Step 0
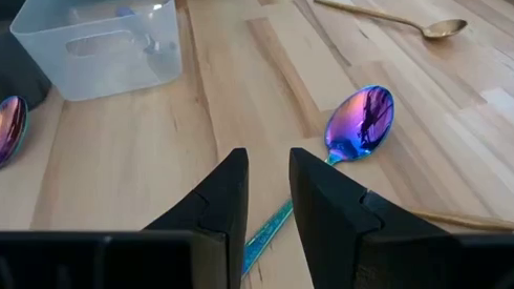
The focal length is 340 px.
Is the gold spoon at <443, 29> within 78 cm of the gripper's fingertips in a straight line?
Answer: Yep.
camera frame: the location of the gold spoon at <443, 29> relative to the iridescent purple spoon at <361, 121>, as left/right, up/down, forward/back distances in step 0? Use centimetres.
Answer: right 12.9, then up 9.2, then forward 11.3
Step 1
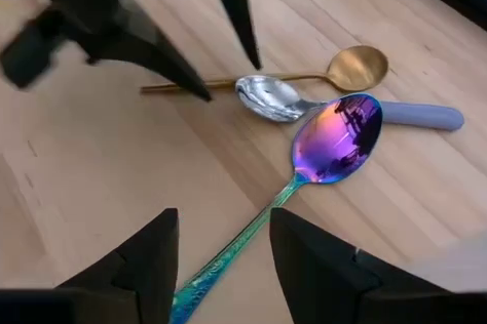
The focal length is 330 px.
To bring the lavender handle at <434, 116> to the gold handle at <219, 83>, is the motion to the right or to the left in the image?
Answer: left
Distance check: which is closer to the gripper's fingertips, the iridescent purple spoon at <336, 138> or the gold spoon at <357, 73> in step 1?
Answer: iridescent purple spoon
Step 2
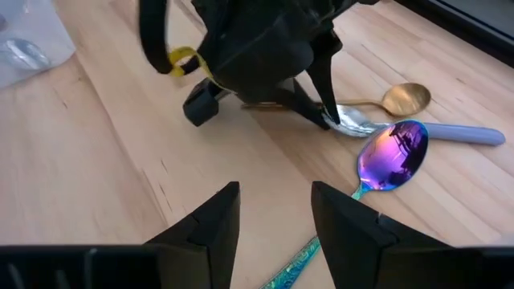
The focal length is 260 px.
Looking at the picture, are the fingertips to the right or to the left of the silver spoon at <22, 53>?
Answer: right
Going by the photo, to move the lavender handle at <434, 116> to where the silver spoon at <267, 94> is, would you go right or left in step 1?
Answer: left
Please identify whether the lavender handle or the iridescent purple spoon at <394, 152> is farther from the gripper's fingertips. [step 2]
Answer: lavender handle
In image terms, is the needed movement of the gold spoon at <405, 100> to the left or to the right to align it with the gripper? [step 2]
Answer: left
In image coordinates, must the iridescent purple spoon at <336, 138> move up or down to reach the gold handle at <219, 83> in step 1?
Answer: up
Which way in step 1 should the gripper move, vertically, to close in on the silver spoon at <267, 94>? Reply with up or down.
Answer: up
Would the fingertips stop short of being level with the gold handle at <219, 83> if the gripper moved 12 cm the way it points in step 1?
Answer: Yep.
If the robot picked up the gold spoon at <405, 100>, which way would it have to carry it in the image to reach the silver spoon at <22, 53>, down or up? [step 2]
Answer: up
